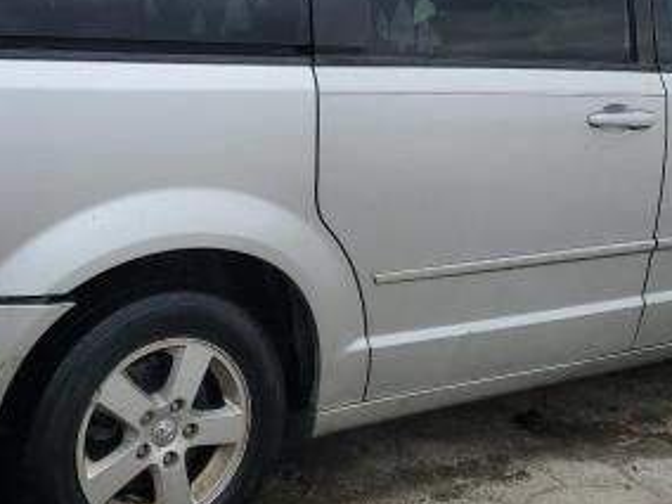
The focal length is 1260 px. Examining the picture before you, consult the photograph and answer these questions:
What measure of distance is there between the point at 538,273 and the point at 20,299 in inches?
61.1

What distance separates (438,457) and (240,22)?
154cm

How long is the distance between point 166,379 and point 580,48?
1.55 meters

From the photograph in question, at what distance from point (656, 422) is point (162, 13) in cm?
227

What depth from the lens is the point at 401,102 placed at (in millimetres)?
3123

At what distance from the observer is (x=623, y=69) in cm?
367

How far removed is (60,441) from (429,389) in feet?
3.65

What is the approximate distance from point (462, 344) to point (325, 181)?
695 millimetres

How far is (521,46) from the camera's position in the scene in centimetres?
345

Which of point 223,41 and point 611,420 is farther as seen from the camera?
point 611,420

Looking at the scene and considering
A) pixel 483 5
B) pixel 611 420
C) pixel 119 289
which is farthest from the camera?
pixel 611 420

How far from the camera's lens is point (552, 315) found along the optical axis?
143 inches

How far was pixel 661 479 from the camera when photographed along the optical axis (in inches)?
146

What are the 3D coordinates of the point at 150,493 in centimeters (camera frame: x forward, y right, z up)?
(298, -44, -57)

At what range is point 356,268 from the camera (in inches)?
123

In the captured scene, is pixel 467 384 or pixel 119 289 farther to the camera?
pixel 467 384

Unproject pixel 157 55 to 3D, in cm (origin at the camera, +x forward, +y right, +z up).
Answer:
(276, -39, 43)

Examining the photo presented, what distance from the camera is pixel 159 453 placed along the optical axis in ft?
9.52

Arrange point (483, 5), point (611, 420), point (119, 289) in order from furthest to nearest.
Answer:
point (611, 420) → point (483, 5) → point (119, 289)

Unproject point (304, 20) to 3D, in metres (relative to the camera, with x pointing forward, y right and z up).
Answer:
(3.01, -0.08, 0.55)

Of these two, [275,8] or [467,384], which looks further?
[467,384]

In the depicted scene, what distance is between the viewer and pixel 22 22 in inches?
102

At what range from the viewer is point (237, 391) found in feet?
9.91
